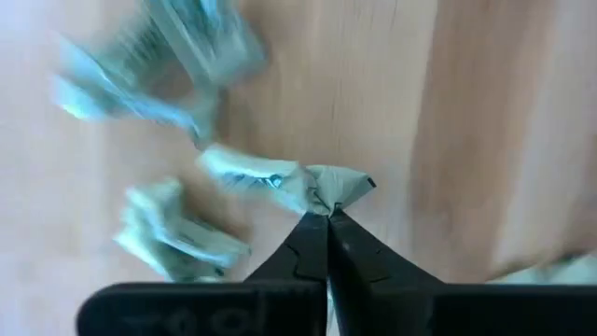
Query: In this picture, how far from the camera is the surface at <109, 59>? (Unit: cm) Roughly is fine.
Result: Looks like 11 cm.
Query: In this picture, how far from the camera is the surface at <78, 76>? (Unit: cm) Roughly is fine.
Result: Looks like 11 cm.
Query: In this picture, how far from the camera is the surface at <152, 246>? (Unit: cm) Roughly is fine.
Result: Looks like 13 cm.
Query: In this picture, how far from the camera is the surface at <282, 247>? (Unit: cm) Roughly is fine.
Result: Looks like 8 cm.
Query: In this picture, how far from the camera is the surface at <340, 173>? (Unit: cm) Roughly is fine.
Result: Looks like 12 cm.
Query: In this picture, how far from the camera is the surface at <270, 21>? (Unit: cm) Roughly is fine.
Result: Looks like 12 cm.
